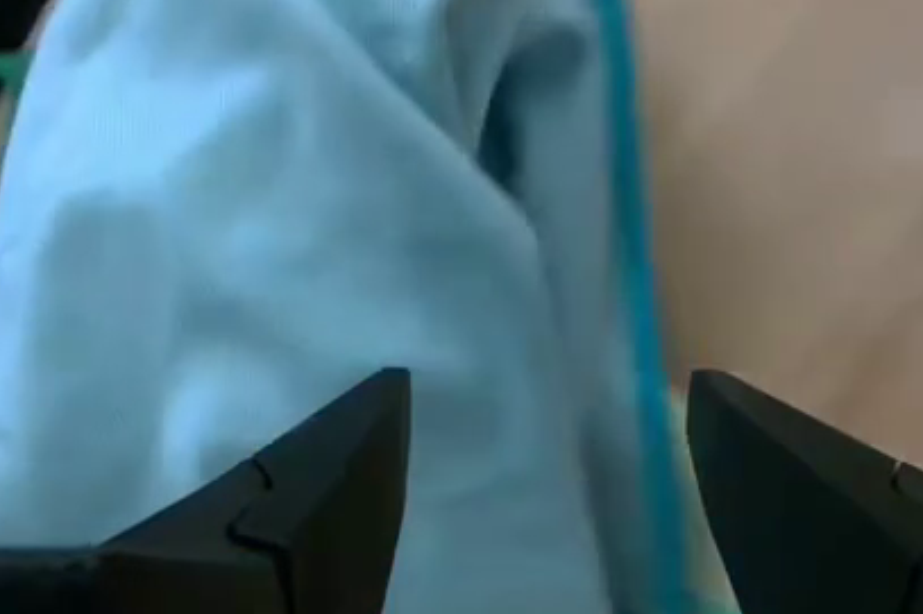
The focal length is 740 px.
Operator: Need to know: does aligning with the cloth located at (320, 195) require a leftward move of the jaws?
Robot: Yes.
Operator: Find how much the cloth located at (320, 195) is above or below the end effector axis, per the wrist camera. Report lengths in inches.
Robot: Up by 0.9 inches.
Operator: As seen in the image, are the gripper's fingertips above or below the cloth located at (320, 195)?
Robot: Below.
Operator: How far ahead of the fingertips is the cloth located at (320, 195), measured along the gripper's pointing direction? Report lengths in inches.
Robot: 1.4 inches.
